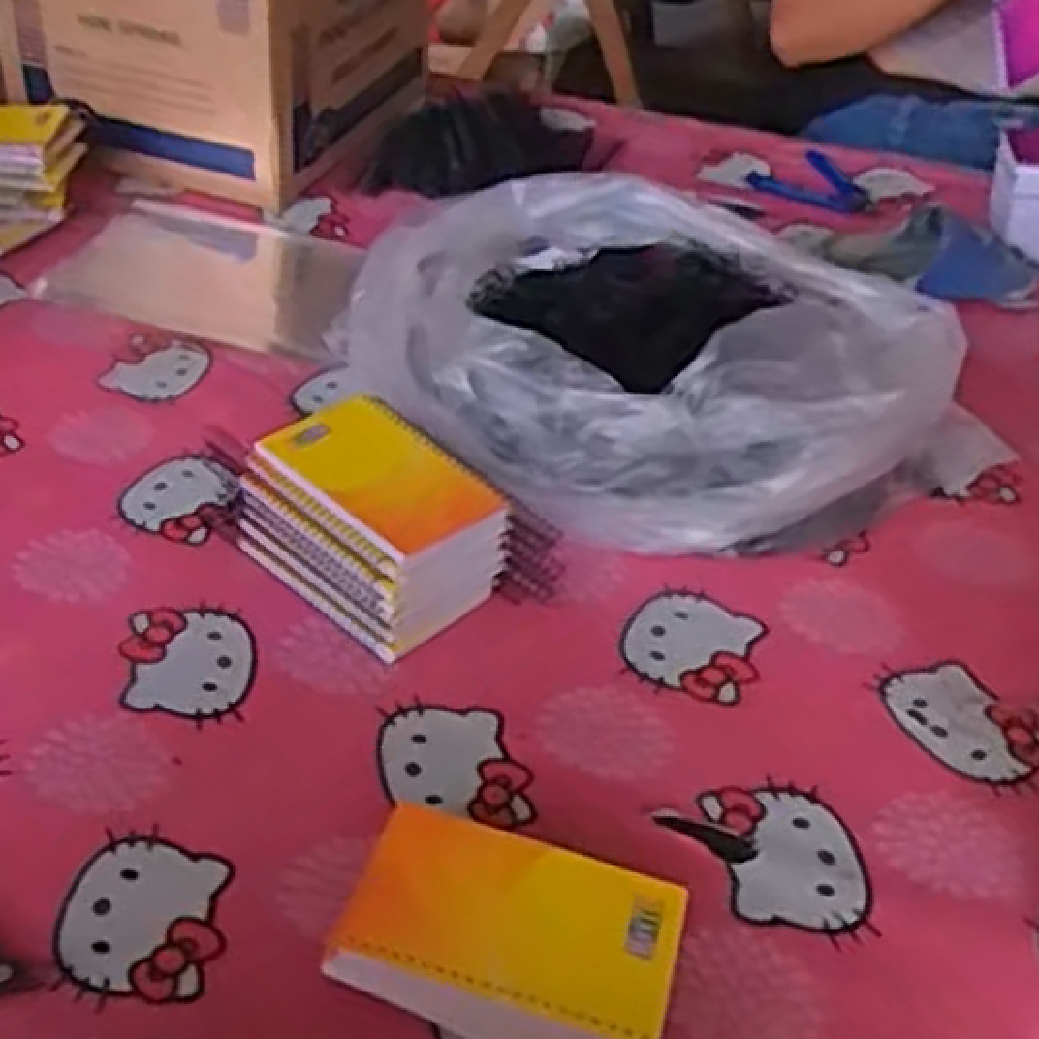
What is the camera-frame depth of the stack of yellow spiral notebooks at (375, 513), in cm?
72.9
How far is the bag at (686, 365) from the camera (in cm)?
84.0
